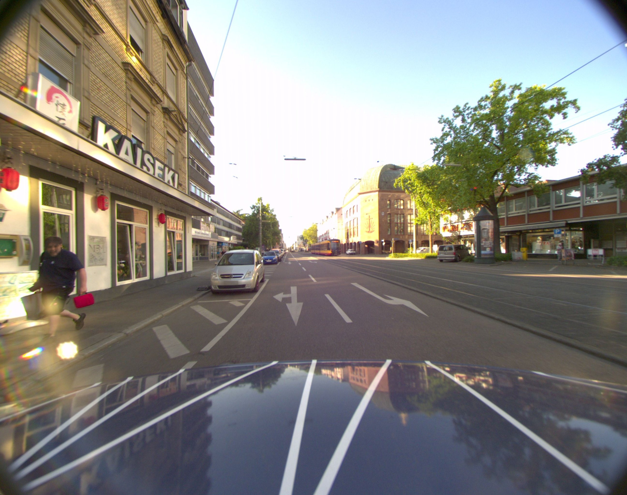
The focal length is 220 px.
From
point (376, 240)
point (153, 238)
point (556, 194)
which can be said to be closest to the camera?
point (153, 238)

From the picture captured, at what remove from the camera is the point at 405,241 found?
56.4 m

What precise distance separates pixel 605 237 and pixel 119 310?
41.0 m

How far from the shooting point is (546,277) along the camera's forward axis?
1205cm

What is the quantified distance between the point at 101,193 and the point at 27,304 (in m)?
4.25

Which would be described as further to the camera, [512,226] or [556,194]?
[512,226]

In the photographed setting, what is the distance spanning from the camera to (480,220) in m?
20.2

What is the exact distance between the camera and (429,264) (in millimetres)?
21919

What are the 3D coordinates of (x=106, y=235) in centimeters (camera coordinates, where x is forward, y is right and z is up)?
(687, -649, 45)

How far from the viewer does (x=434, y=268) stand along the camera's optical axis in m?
17.4

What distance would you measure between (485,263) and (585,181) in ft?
39.4

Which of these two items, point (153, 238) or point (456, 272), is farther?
point (456, 272)

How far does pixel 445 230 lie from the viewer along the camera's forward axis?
37.2 metres

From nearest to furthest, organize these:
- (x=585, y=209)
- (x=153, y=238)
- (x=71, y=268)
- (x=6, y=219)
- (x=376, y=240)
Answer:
1. (x=71, y=268)
2. (x=6, y=219)
3. (x=153, y=238)
4. (x=585, y=209)
5. (x=376, y=240)

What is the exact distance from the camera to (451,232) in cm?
3597

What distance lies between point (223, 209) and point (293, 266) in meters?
58.4

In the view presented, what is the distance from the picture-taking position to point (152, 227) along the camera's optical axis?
30.2ft

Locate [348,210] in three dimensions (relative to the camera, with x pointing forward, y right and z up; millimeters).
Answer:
(70870, 11010, 12600)

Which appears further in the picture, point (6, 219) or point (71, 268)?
point (6, 219)

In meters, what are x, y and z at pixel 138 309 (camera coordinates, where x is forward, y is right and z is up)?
(6.25, -5.02, -1.70)

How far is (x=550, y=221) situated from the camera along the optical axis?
22911mm

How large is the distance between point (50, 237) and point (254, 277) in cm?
540

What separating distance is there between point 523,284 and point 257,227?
164ft
